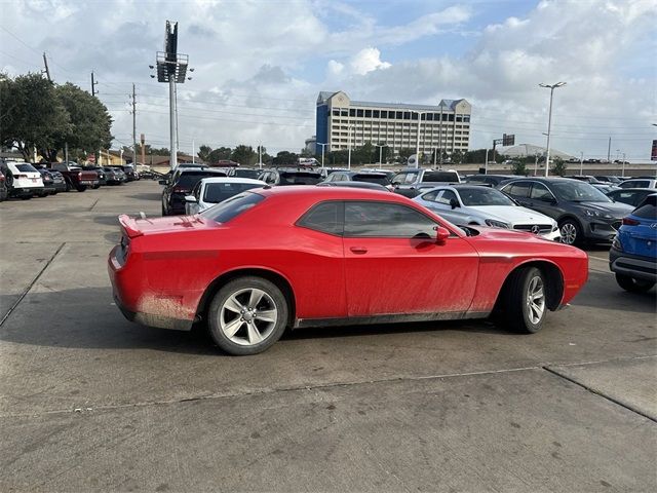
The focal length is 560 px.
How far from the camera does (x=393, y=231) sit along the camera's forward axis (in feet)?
17.8

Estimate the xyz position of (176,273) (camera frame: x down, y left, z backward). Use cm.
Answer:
(23, 128, -473)

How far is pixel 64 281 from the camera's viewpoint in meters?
7.95

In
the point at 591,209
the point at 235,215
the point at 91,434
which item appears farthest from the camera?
the point at 591,209

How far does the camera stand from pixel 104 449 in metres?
3.35

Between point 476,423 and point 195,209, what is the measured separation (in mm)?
7419

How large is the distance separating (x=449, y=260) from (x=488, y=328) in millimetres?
1177

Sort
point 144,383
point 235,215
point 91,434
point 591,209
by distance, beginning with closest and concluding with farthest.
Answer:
point 91,434
point 144,383
point 235,215
point 591,209

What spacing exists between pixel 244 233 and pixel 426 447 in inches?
95.0

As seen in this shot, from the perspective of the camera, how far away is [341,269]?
16.7ft

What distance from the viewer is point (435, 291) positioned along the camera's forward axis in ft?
17.8

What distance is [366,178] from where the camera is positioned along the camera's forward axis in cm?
1952

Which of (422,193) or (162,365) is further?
(422,193)

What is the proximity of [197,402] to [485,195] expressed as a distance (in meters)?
9.51

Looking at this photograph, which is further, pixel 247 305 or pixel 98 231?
pixel 98 231

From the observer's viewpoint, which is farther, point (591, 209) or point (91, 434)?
point (591, 209)

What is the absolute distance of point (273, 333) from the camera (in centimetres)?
501

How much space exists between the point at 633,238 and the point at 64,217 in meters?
15.9

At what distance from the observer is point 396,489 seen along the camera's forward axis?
3.03 m

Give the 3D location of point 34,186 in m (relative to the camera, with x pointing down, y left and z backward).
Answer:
(-2.62, 12.85, -24.52)

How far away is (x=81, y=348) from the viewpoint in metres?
5.12

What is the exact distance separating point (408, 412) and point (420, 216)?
2.20 meters

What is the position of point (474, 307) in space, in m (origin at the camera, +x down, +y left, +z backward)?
(0.61, -1.47, -5.64)
